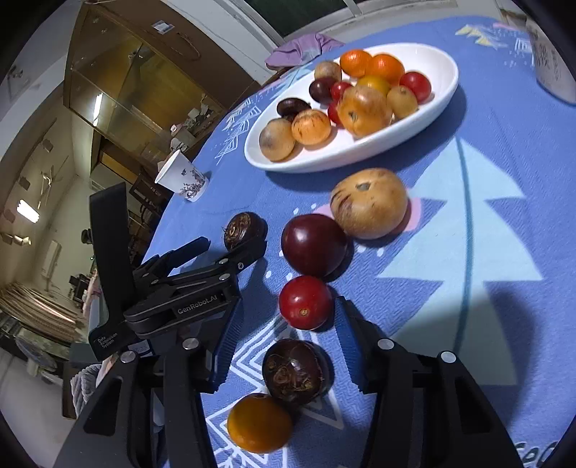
If the image were spun half a turn in its own plane, would the orange fruit at <259, 422> lie to the right or left of the tan speckled fruit at <369, 203>?
Answer: right
Moving your eyes upward from the bottom of the picture, which do you hit first: the dark plum at <314, 245> or the orange fruit at <259, 422>?
Answer: the orange fruit
If a robot that mixes up left and right were told to grab the one on the left in this view, which of the orange fruit at <259, 422> or the tan speckled fruit at <369, 203> would it grab?
Answer: the tan speckled fruit
